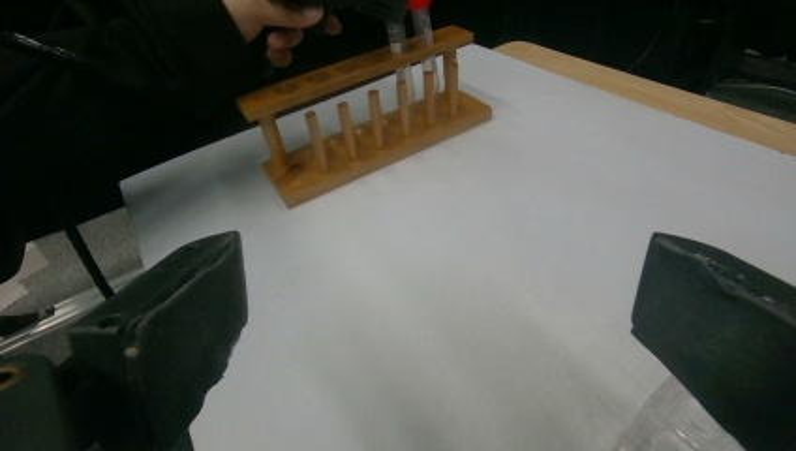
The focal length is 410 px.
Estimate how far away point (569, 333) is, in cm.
25.3
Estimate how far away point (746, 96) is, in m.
1.541
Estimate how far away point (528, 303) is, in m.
0.272
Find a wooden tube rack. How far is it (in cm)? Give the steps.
Position in the image: (340, 156)
Opposite edges: (270, 150), (456, 75)
Size in pixels = sqrt((456 - 270)**2 + (150 - 75)**2) = 201 px
Actual size ~ 20.2 cm
Distance = focal length * actual size / size in pixels = 410 * 20.2 / 201 = 41.2 cm
